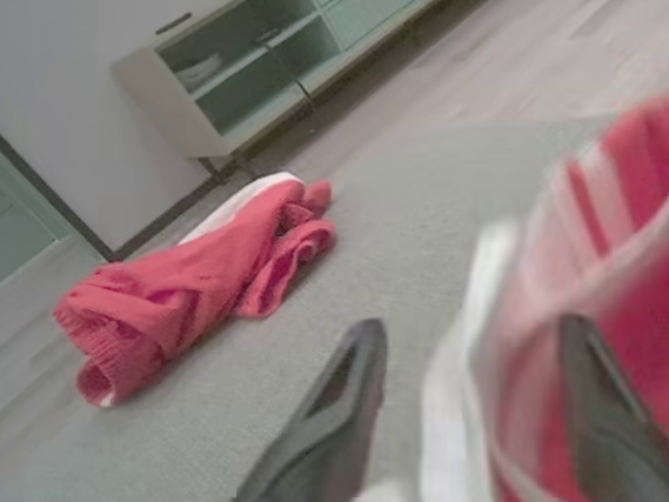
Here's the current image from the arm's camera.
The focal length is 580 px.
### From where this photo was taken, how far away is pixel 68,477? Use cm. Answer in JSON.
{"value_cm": 36.8}

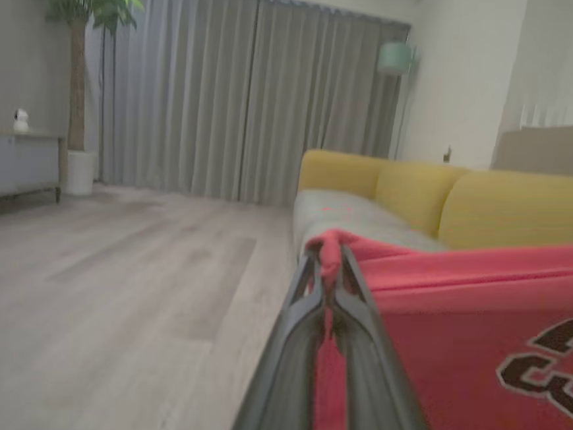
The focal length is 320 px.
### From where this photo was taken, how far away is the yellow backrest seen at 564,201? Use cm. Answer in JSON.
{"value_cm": 74.9}

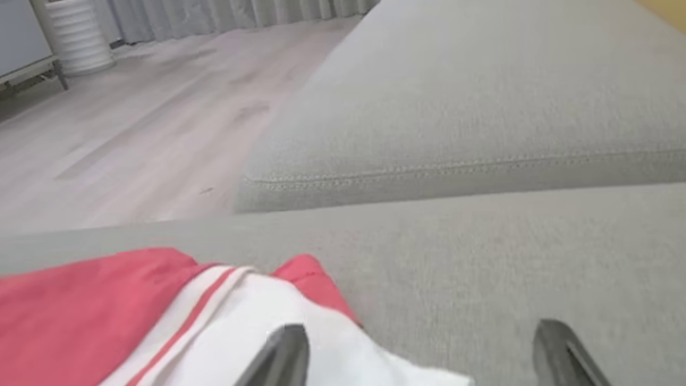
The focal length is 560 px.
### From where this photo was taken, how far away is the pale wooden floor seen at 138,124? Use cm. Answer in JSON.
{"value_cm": 216.2}

